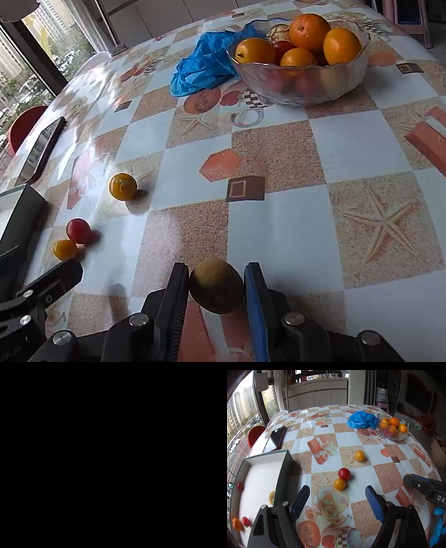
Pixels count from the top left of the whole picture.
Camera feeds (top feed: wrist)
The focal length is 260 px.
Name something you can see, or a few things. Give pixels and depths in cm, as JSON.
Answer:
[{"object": "crumpled blue bag", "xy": [203, 63], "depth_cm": 26.3}, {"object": "brown kiwi", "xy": [215, 286], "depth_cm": 10.8}]

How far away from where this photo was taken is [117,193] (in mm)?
194

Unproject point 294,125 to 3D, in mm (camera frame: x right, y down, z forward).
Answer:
(57, -45, 197)

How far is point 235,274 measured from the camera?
0.118m

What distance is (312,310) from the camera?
11.1cm

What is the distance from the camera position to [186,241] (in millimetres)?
161

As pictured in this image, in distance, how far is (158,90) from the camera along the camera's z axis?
0.321 metres

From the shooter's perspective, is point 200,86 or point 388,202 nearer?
point 388,202

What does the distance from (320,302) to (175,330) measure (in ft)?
0.254

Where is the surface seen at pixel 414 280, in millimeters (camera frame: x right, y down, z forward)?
(100, 48, 98)

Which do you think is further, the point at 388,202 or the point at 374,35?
the point at 374,35

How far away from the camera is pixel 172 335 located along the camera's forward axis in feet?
0.225

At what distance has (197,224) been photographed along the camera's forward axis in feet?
0.546

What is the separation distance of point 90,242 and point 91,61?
1.362 m

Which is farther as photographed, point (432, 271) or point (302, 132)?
point (302, 132)

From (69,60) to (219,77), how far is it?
163.0 cm

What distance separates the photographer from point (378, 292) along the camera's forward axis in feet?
0.339

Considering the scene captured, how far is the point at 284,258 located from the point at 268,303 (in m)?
0.055
